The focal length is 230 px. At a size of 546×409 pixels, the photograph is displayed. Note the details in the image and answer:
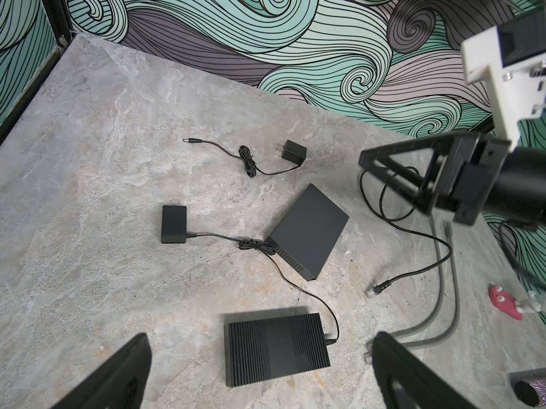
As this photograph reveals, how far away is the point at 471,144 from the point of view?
6.88 inches

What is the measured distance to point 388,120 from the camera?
0.78 m

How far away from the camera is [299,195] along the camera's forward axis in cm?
45.5

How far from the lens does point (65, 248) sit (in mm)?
286

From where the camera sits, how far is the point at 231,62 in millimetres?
591

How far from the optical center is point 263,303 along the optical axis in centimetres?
34.9

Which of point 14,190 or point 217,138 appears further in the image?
point 217,138

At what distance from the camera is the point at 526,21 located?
0.18 meters

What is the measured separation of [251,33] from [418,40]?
1.361 ft

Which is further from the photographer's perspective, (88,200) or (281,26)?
(281,26)

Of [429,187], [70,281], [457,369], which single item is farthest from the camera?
[457,369]

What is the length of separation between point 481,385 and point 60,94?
899 mm

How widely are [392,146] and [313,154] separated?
1.201 ft

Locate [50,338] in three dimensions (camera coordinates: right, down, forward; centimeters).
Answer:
(-25.1, 14.1, 24.1)

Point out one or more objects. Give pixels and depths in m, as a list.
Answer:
- angled switch [309,232]: 0.417 m
- plug [191,140]: 0.445 m
- table [81,212]: 0.314 m

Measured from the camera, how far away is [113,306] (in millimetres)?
277

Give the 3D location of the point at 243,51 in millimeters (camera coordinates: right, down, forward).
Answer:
(-74, -355, 575)

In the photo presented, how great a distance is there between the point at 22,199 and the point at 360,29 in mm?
723
